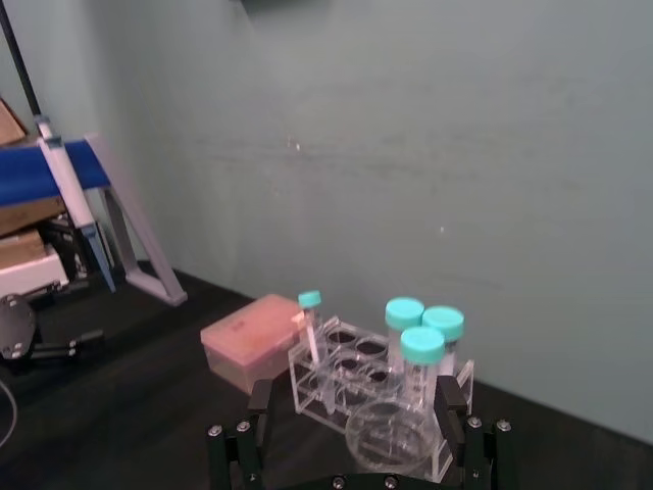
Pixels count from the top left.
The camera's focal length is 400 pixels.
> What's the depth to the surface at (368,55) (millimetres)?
685
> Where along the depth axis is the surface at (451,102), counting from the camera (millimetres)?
628
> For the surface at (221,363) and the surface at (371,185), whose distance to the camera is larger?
surface at (371,185)
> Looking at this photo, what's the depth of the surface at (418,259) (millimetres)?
766
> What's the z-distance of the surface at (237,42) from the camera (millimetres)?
859
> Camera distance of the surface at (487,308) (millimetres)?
713
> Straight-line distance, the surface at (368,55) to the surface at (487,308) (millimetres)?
488
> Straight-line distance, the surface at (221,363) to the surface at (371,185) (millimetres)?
453
